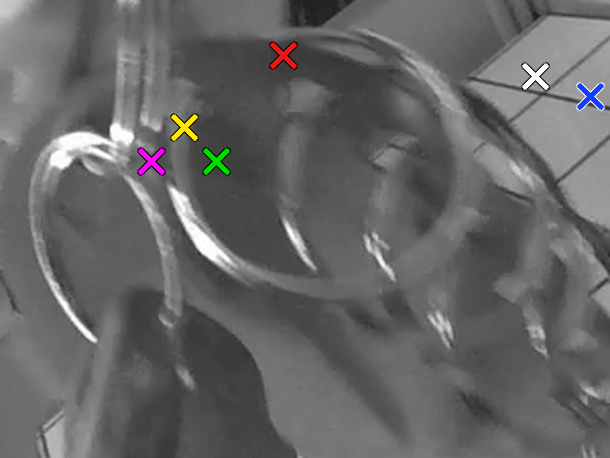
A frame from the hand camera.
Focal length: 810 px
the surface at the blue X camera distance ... 25 inches
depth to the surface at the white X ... 27 inches
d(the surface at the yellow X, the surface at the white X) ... 27 inches
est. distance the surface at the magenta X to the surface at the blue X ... 24 inches
